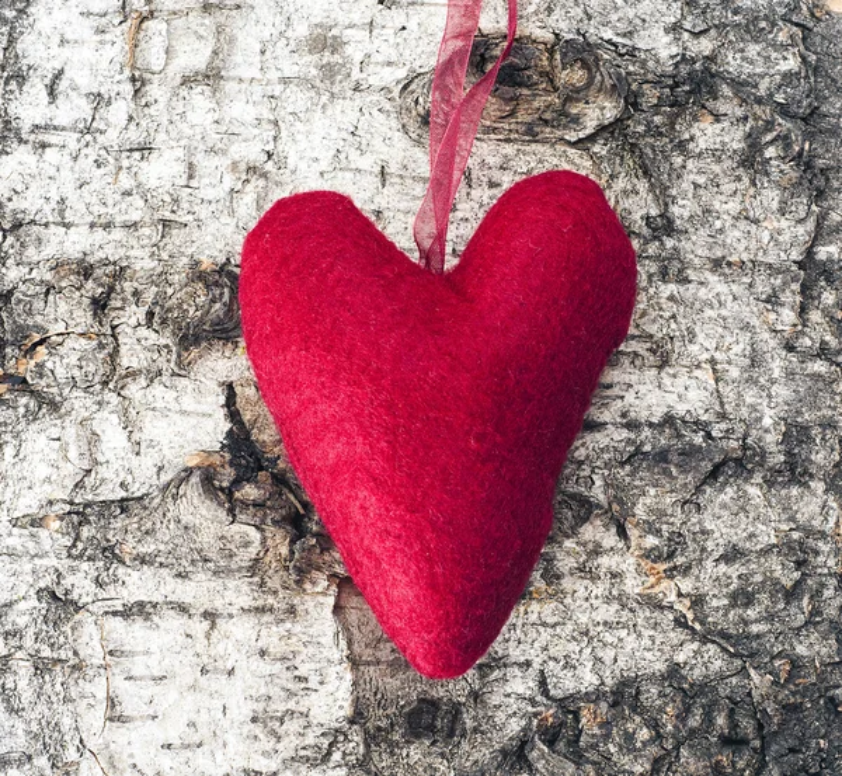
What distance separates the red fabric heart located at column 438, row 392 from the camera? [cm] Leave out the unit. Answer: 28.8
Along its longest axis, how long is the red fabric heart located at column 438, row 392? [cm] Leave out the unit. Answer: 10.3
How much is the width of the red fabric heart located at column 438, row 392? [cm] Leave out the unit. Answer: 6.9
